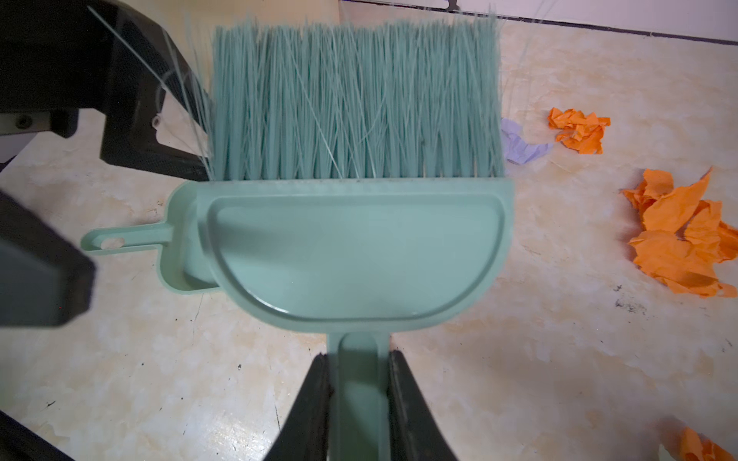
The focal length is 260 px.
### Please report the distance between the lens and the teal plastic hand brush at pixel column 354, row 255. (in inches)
The depth is 3.8in.

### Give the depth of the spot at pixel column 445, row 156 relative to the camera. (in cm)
Maybe 10.0cm.

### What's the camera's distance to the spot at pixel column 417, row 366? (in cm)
The depth is 24.9cm.

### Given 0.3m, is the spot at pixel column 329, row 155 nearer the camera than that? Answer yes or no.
Yes.

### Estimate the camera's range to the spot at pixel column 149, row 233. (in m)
Around 0.297m.

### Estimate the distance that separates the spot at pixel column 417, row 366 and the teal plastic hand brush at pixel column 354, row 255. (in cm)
Somewhere around 20.4cm.

